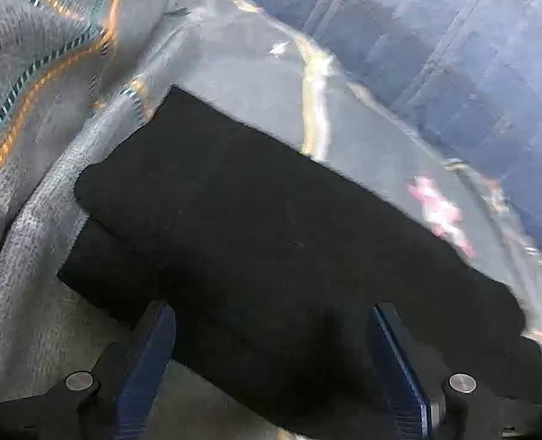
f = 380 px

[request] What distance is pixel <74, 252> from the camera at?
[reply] about 0.136m
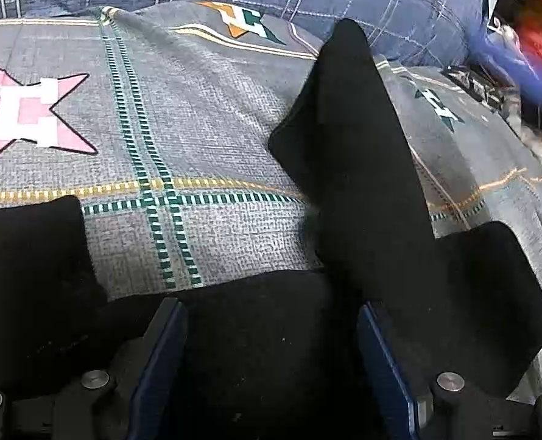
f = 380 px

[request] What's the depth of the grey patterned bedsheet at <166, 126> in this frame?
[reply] about 0.194m
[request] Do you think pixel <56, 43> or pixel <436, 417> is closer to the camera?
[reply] pixel <436, 417>
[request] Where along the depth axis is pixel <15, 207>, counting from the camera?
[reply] about 0.129m
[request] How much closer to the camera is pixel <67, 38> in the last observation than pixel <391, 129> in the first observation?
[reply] 0.168m
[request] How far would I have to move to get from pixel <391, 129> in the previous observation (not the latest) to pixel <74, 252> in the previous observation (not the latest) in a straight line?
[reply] about 0.344m
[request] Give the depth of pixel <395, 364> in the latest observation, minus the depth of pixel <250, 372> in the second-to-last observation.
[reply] -0.064m
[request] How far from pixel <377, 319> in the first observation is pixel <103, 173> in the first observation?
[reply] about 0.125m
